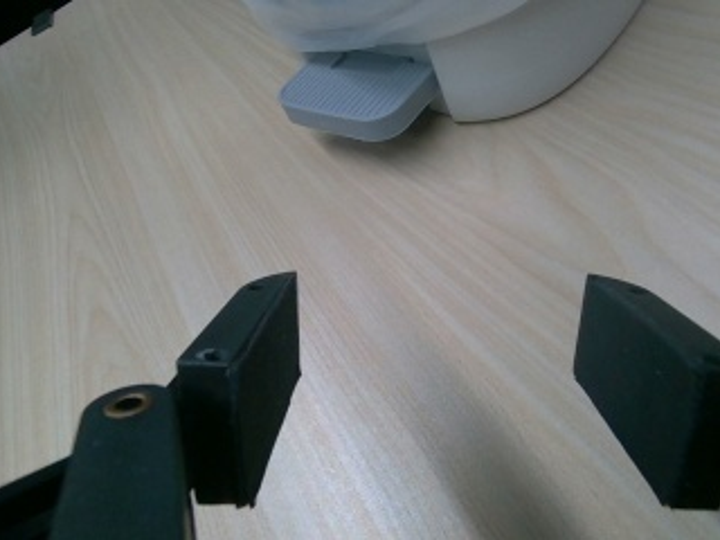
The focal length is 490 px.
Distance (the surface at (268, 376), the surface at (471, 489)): 0.077 metres
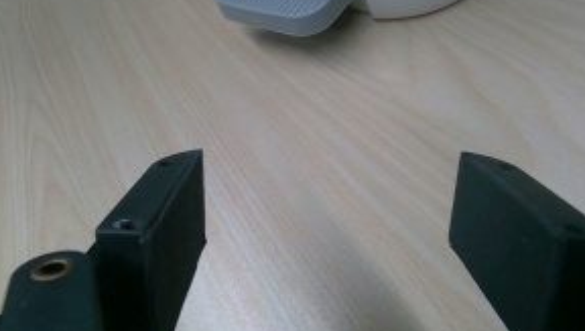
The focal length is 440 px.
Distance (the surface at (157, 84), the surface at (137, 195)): 0.172 metres
